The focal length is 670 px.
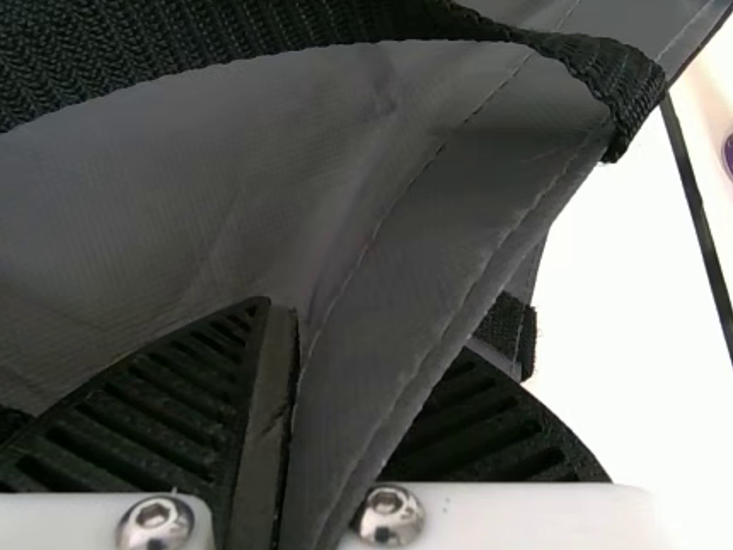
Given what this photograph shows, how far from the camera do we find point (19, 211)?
0.178 m

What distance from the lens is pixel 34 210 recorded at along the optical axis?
17.9cm

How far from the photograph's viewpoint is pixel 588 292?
17.90 inches

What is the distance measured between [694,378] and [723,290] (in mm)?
84

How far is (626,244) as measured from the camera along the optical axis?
0.482m

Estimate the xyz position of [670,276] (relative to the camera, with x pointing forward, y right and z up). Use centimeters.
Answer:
(49.4, 22.5, -0.1)

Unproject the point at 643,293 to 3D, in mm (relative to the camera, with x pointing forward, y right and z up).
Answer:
(477, 198, -13)

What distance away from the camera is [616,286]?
46.7 centimetres

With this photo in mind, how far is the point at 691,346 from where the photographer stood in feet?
1.591

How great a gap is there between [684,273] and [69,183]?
1.485 feet

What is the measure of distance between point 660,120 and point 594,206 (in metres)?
0.121

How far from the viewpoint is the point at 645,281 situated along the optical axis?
1.579ft

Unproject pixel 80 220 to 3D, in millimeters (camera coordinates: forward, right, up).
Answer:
(182, -79, 15)

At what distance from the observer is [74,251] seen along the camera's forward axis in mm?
180

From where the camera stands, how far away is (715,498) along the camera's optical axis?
18.05 inches
